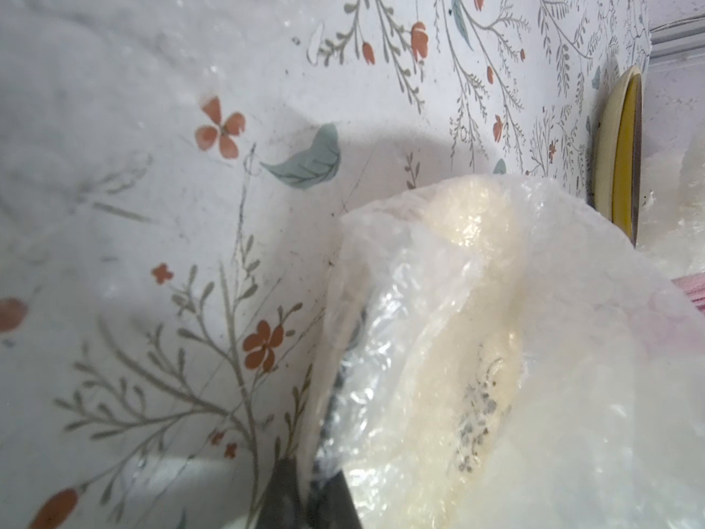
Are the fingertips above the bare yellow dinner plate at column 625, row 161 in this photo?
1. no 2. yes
1.
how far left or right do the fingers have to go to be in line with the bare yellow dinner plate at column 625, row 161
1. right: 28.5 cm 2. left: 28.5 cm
1.
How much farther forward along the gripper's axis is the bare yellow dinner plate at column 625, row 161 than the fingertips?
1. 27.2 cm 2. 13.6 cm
1.
